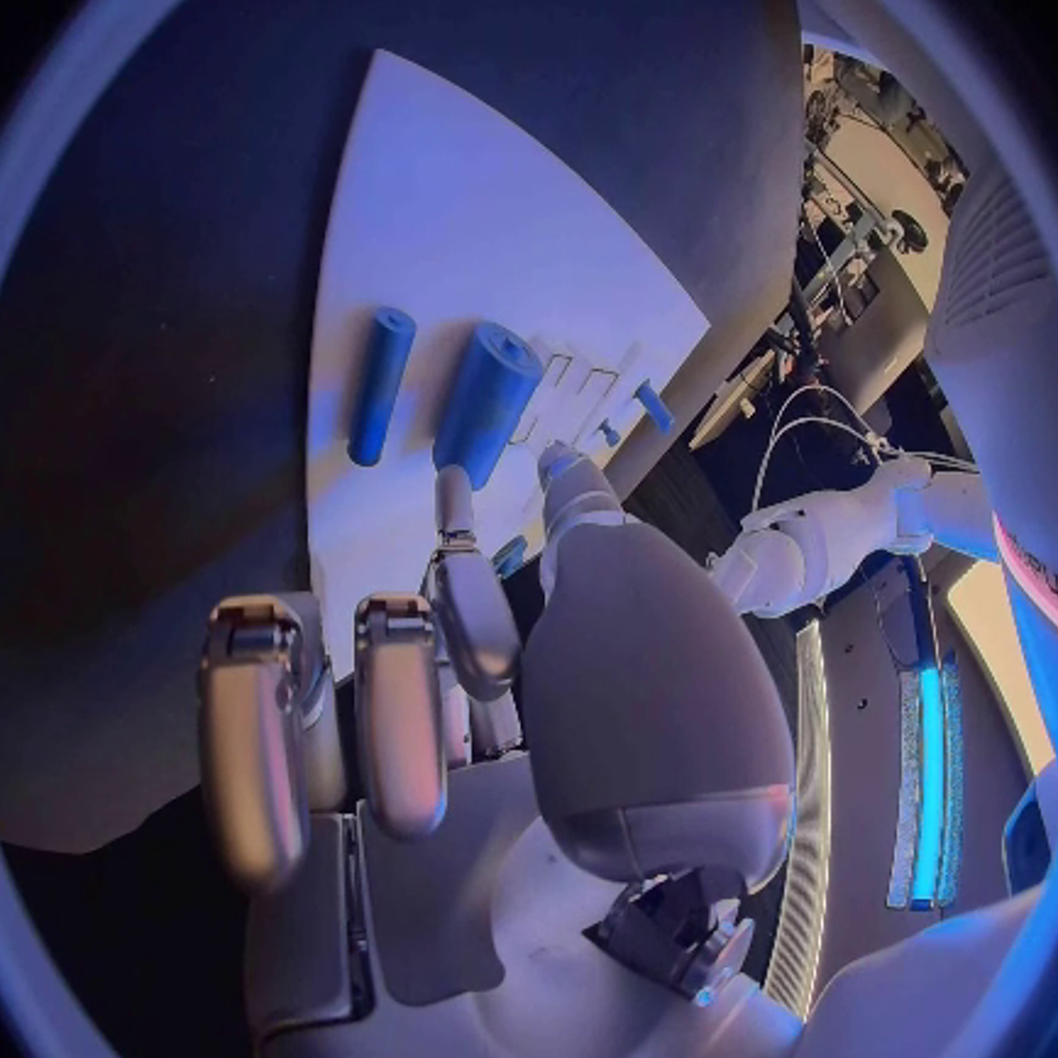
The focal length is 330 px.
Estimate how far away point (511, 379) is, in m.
0.12
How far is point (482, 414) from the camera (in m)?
0.13
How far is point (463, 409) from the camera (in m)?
0.13
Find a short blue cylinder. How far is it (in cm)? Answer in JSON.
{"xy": [392, 333], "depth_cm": 8.8}
